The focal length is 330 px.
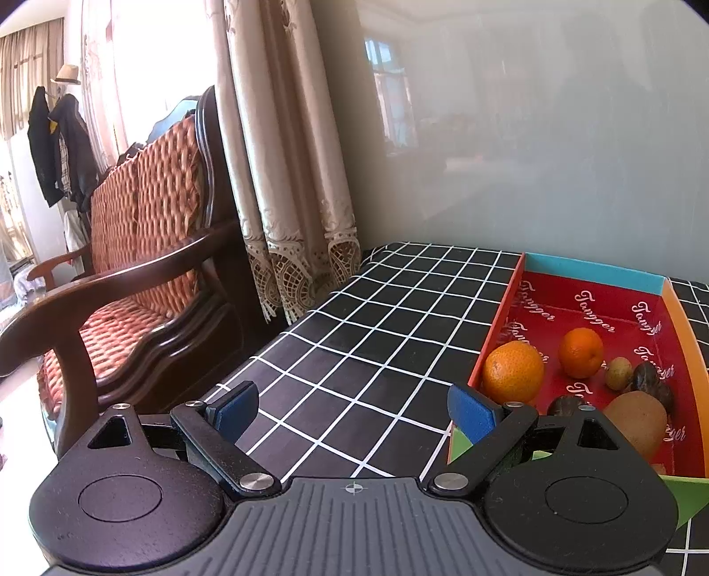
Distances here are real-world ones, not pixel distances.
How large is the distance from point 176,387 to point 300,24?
0.716 metres

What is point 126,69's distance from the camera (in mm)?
1039

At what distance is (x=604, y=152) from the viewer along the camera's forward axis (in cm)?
32.4

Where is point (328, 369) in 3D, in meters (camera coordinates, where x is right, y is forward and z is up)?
(-0.023, 0.291, -0.056)

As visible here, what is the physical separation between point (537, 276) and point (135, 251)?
1124 mm

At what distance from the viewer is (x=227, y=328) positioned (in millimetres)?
675

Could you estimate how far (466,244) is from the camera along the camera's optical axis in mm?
519

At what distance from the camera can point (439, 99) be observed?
0.430 m

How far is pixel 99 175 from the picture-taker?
1.362 m

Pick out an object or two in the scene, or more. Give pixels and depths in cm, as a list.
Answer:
- red box (594, 277): 26.9 cm

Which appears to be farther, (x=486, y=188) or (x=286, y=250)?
(x=286, y=250)

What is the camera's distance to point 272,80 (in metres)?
0.454

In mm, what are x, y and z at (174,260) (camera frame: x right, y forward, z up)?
(-321, 527, 81)

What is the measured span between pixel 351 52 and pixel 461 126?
0.244 metres

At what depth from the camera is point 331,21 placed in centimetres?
44.4

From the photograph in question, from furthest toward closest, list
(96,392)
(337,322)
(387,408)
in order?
(96,392) → (337,322) → (387,408)

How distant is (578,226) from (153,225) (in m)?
0.973

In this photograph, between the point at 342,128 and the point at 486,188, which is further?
the point at 342,128
